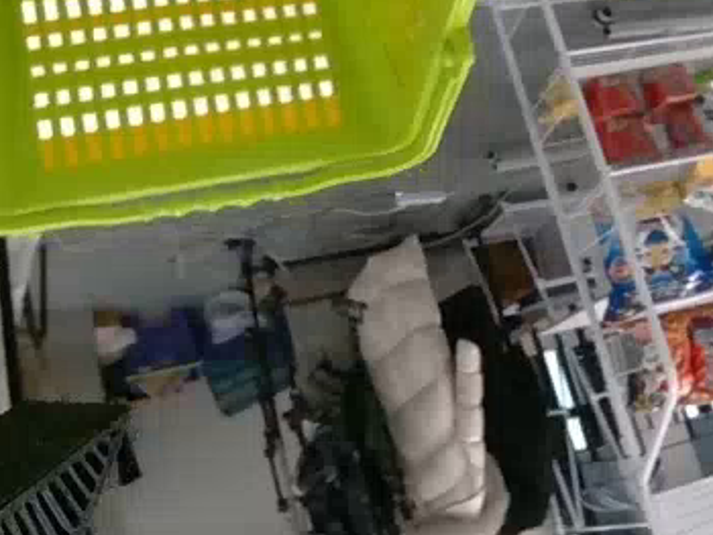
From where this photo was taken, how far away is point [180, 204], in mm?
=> About 464 millimeters
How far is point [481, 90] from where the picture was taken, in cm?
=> About 264 centimeters
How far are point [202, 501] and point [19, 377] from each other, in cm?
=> About 294 centimeters
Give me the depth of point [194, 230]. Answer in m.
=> About 3.29 meters
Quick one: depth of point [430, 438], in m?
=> About 3.42 meters
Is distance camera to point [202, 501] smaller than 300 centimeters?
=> No
